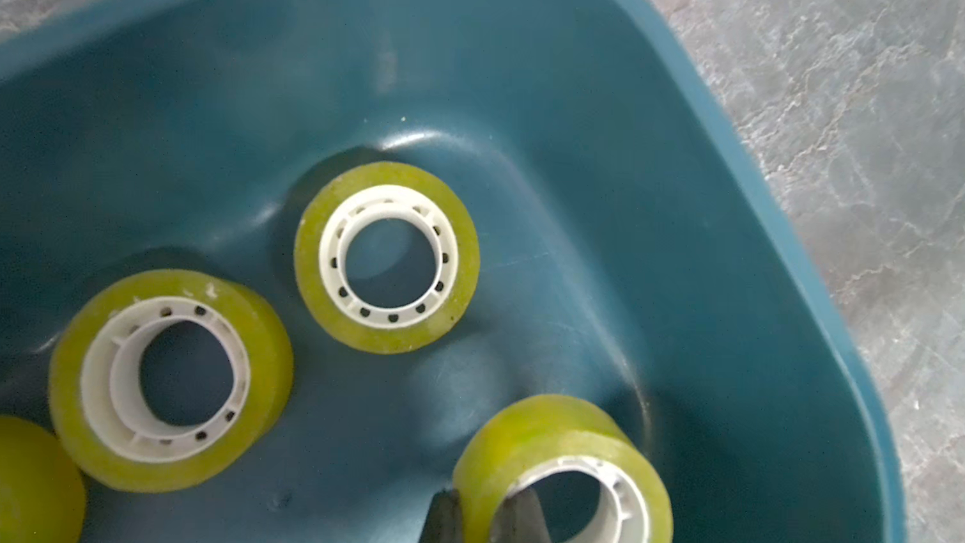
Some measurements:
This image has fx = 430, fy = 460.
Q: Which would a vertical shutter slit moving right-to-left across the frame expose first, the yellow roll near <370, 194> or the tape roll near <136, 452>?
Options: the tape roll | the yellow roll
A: the yellow roll
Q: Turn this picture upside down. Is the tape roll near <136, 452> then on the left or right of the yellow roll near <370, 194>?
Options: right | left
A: right
